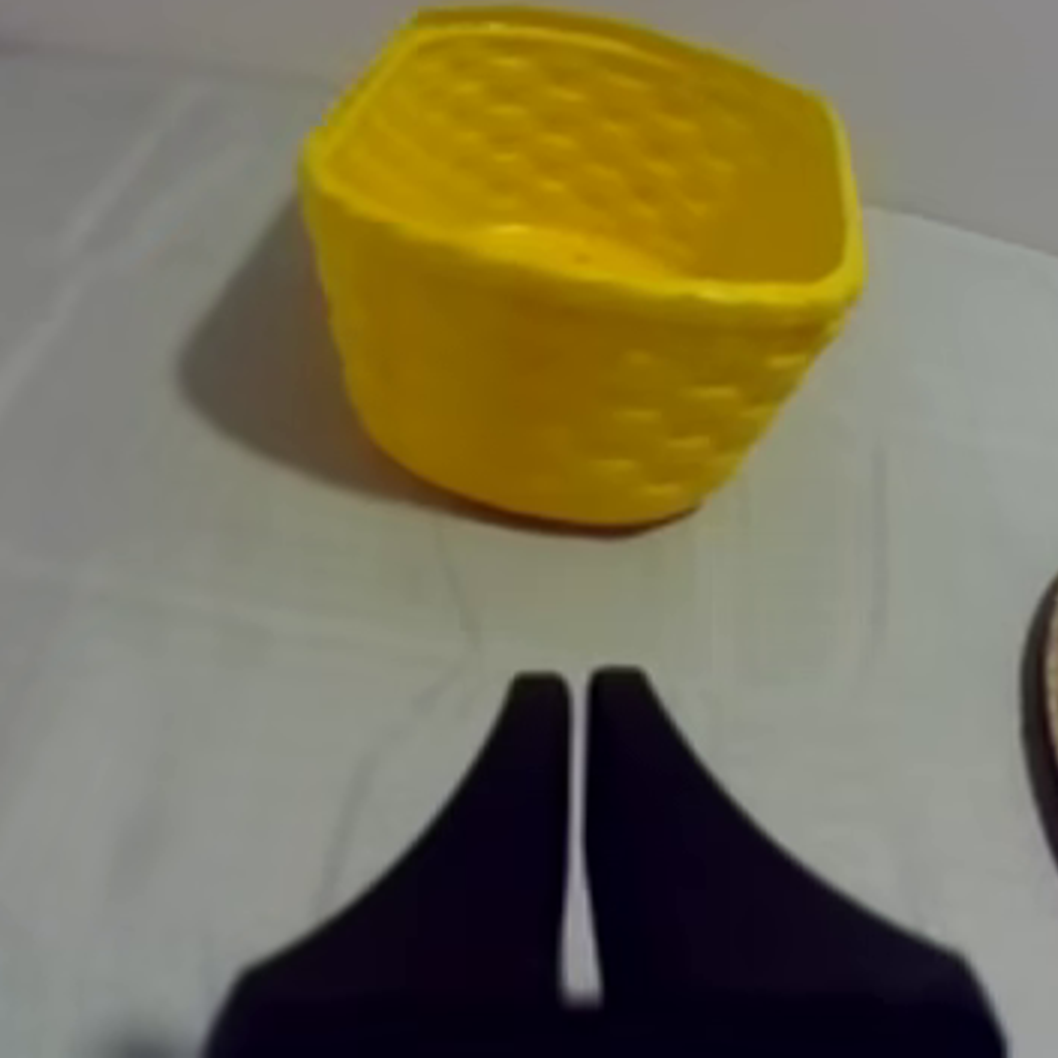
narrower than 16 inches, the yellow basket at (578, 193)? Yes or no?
yes
